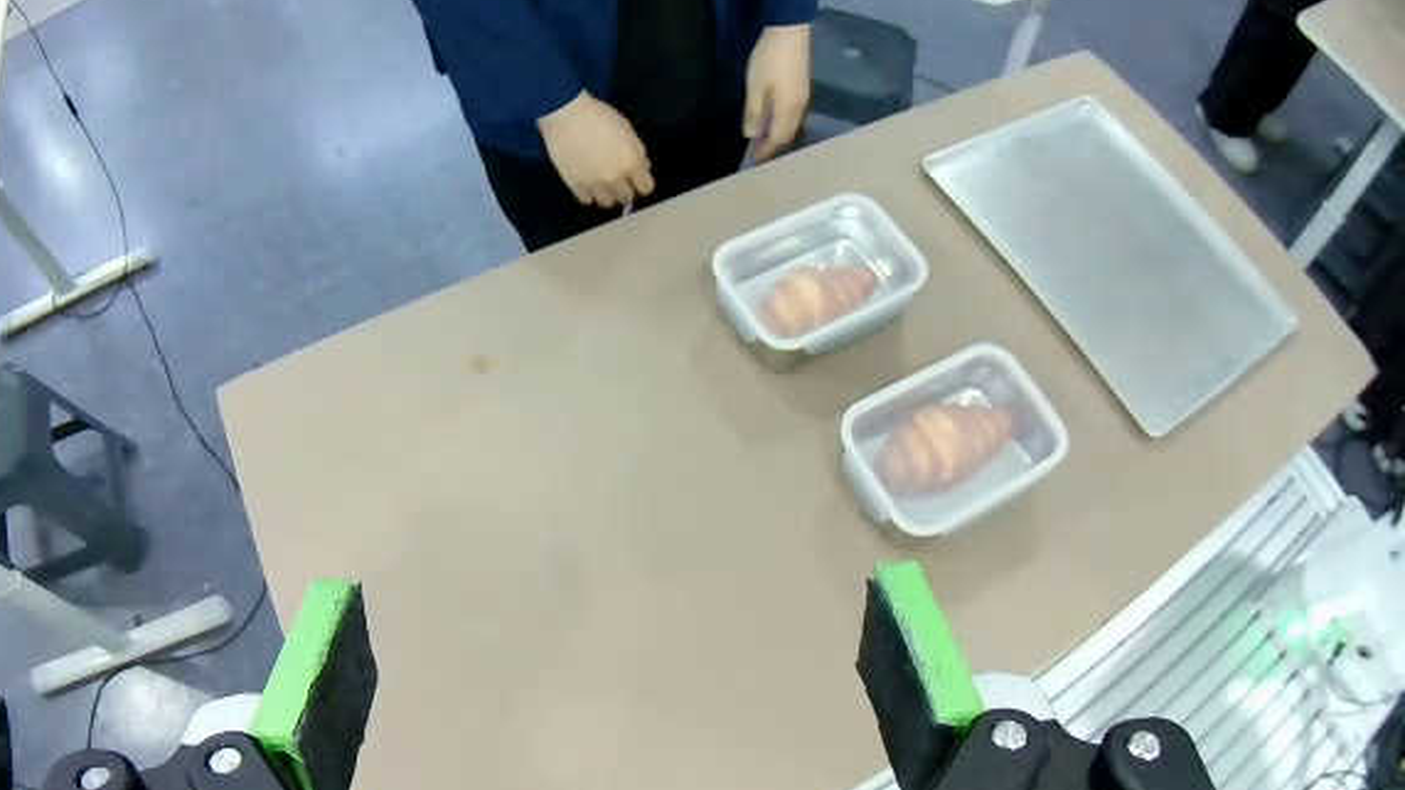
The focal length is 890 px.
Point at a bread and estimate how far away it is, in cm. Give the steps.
Pixel: (943, 444)
Endpoints: (946, 404), (946, 488)
Apparent size = 488 - 404 = 84 px
True size ≈ 7.5 cm
Distance = focal length × true size / apparent size = 890 × 7.5 / 84 = 79.5 cm
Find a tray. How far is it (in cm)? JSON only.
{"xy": [1167, 308], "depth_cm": 85.5}
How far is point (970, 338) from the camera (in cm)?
84.6
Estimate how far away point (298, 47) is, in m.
2.511
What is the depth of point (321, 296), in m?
2.004
